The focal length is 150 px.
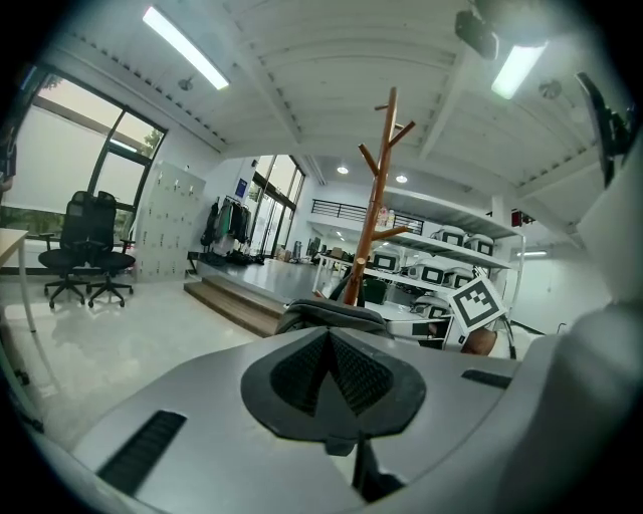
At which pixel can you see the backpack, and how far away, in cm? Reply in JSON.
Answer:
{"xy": [327, 314], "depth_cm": 29.4}

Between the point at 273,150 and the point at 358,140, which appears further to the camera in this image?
the point at 273,150

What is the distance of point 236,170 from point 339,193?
15.003 feet

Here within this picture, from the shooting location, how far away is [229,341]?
4.191 ft

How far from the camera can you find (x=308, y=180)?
6.676 meters

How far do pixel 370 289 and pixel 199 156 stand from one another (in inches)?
151.26

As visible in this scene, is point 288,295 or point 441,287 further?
point 288,295

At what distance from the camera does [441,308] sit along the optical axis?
1.358 meters

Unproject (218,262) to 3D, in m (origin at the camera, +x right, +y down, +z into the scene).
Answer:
(-2.340, 0.161, 2.995)

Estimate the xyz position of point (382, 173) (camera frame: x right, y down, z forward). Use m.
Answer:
(0.155, -0.216, 0.355)

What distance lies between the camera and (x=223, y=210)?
2.888 metres

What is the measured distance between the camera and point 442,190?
4.227m

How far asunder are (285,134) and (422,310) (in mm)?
3280

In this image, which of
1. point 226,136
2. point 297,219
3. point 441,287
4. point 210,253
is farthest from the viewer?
point 297,219

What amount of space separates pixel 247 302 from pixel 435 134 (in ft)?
10.657

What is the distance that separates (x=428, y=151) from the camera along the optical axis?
1.566 meters

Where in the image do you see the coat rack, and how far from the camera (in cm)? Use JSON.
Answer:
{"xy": [377, 202], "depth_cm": 36.1}

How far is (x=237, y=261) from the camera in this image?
3.672 meters

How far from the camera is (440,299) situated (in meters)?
1.399
